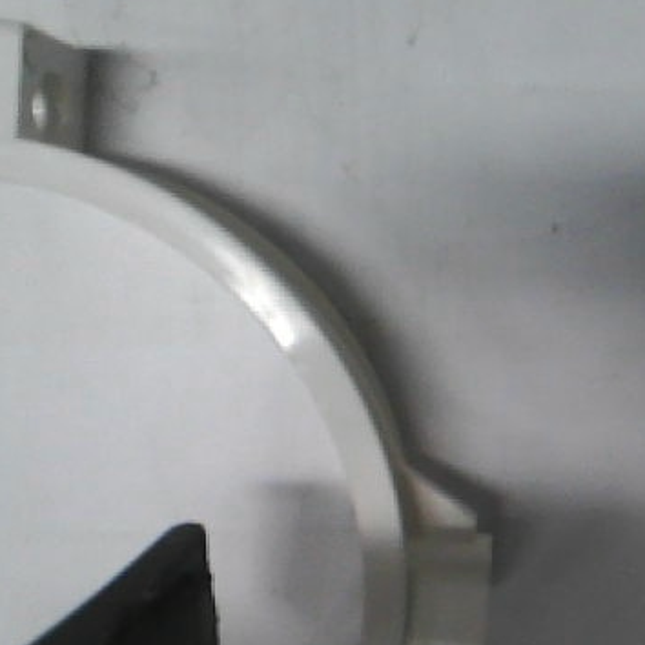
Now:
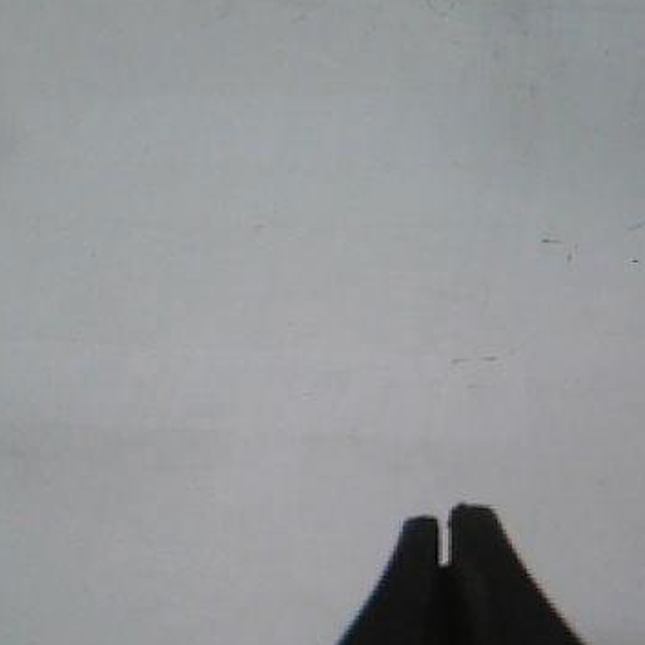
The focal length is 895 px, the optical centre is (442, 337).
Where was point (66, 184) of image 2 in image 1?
out of view
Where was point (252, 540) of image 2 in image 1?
out of view
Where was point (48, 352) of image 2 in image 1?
out of view
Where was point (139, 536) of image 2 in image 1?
out of view
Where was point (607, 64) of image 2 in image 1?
[549, 261]
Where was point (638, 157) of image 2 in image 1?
[615, 511]
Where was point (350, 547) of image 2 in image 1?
out of view
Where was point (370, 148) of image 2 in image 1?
out of view
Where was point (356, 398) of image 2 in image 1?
out of view
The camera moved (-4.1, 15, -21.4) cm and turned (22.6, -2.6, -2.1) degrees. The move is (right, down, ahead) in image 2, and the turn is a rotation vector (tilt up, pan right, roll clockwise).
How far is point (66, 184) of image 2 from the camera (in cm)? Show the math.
Same point in image 1: out of view, so can't triangulate
Depth: about 34.7 cm
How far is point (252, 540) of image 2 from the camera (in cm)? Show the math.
Same point in image 1: out of view, so can't triangulate
Depth: about 30.0 cm
